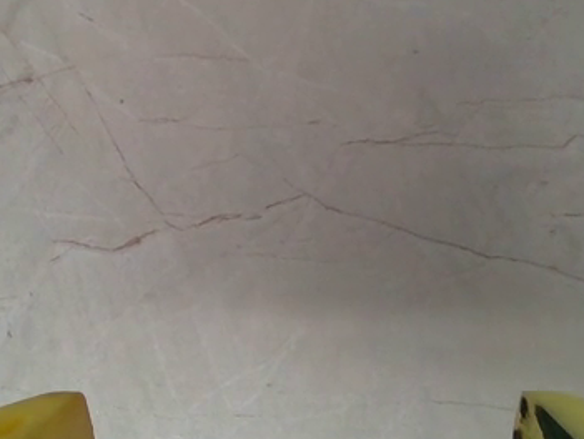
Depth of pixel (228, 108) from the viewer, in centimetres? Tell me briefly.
In this image, the depth of pixel (228, 108) is roughly 16.1 centimetres.

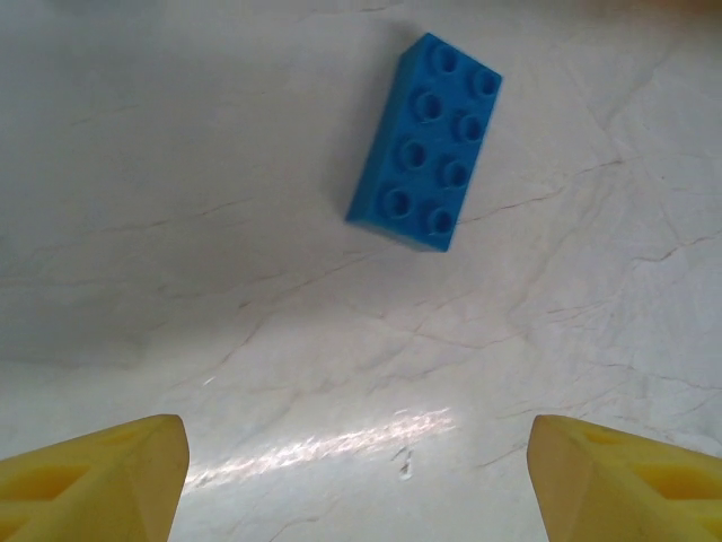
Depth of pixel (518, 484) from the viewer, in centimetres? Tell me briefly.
In this image, the depth of pixel (518, 484) is roughly 18.8 centimetres.

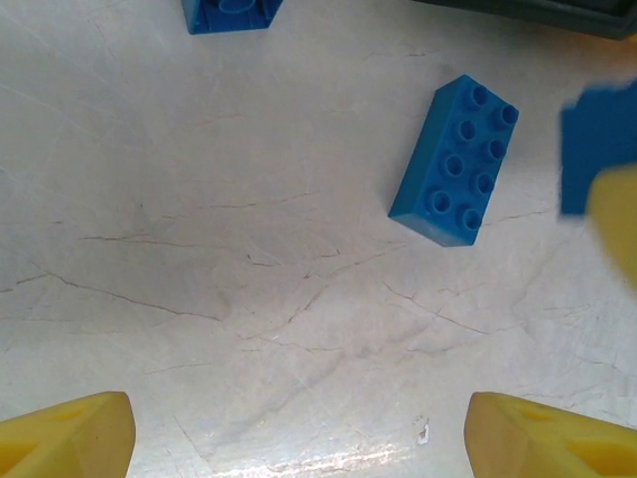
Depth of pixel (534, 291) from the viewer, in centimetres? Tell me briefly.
In this image, the depth of pixel (534, 291) is roughly 21.9 centimetres.

